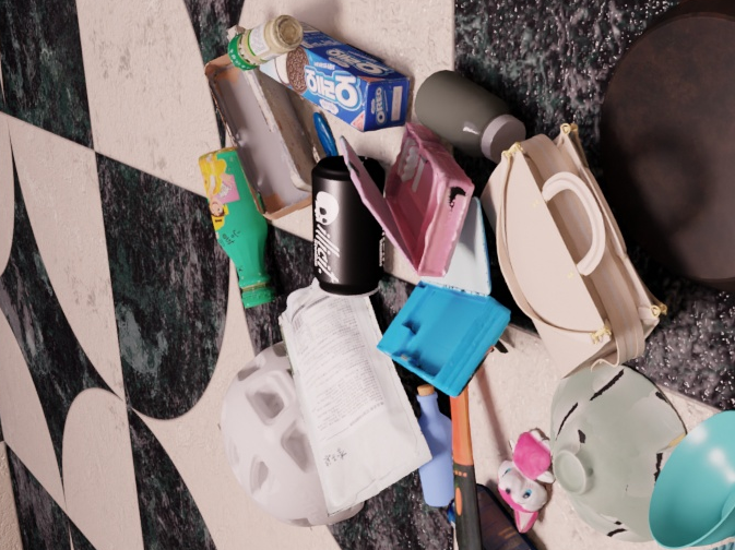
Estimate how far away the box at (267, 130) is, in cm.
120.9
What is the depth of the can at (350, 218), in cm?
111.2
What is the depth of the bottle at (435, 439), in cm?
109.9
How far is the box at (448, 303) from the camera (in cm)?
95.3
